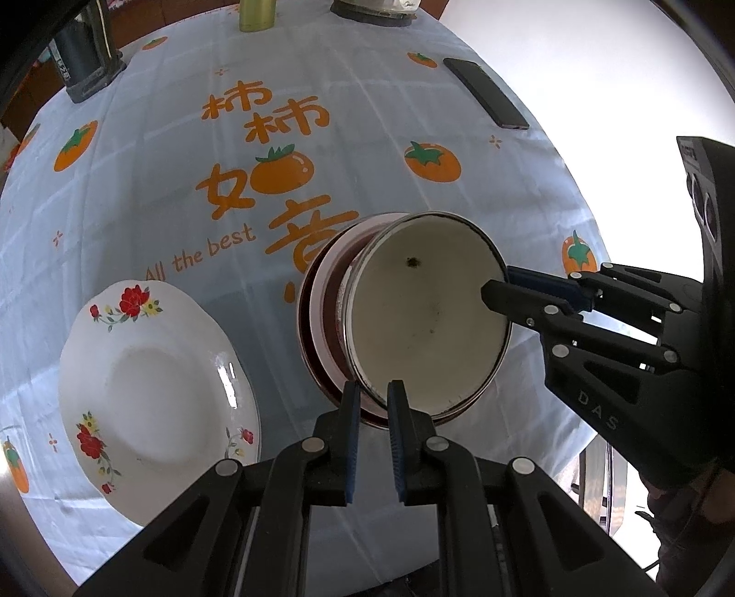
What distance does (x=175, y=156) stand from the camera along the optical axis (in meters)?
0.192

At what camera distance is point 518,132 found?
0.984 ft

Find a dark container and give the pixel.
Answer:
(82, 55)

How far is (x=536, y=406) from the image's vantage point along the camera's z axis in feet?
0.781

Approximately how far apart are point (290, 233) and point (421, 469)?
190 mm

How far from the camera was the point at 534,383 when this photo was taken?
241mm

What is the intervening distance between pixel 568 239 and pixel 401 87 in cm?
28.5

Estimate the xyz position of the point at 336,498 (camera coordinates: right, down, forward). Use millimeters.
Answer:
(-9, 51, 66)

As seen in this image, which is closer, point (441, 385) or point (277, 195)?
point (441, 385)

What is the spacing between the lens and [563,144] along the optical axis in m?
0.335

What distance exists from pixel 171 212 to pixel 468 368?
26.1cm

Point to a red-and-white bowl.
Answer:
[321,302]

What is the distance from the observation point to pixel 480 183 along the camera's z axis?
260 millimetres

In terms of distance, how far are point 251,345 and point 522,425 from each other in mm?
251

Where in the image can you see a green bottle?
(257,14)

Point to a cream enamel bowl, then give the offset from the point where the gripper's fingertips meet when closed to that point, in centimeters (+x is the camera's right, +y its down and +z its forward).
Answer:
(426, 312), offset (3.6, -3.7, 4.6)

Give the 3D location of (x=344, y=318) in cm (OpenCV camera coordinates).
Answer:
(-1.1, 0.1, 11.8)

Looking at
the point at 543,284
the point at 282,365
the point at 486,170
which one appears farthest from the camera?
the point at 486,170

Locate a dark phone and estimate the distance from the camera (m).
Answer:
(486, 92), 0.293 m

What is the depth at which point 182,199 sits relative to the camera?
19.0 cm

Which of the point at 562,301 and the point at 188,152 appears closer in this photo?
the point at 562,301

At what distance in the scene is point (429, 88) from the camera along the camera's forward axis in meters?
0.274
